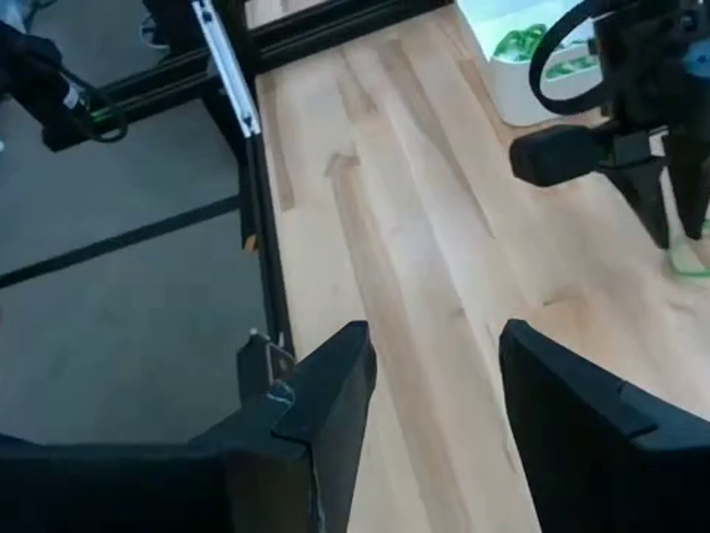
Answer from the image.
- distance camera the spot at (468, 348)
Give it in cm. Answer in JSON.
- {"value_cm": 35.6}
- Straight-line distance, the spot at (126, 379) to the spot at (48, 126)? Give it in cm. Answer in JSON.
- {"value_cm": 101.2}
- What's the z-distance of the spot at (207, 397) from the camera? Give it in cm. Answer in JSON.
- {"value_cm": 135.4}
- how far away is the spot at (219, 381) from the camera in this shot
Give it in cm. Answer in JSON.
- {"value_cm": 136.9}
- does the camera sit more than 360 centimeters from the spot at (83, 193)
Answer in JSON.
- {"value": false}
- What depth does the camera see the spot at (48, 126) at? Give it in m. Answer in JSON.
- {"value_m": 0.639}
